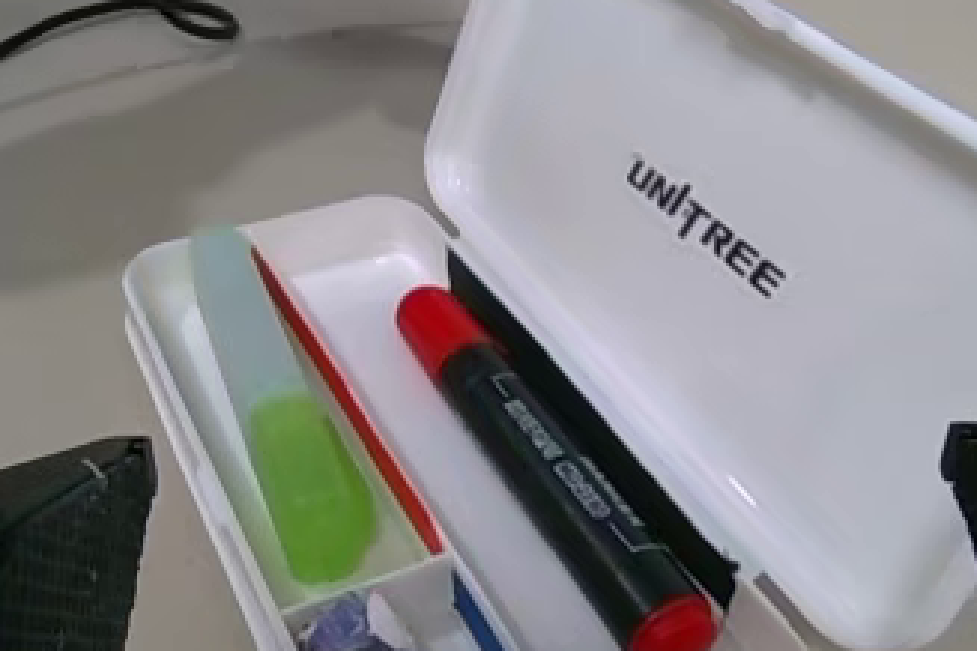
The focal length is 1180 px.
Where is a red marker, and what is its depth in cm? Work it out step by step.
Pixel: (628, 574)
Edge pixels: (521, 504), (581, 455)
Size in the image = √((581 - 521)² + (504 - 455)²) = 77 px
True size ≈ 1.6 cm
Depth = focal length · true size / size in the image = 1180 · 1.6 / 77 = 24.5 cm
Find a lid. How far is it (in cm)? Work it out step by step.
Pixel: (781, 261)
Edge pixels: (618, 428), (866, 62)
Size in the image = √((866 - 618)² + (428 - 62)²) = 442 px
True size ≈ 9.4 cm
Depth = focal length · true size / size in the image = 1180 · 9.4 / 442 = 25.1 cm
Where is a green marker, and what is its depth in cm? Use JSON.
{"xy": [315, 491], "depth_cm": 23.9}
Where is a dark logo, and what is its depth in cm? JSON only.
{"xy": [700, 225], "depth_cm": 25.1}
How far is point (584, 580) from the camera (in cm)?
23.4
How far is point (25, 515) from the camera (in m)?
0.076
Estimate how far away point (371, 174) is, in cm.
39.3
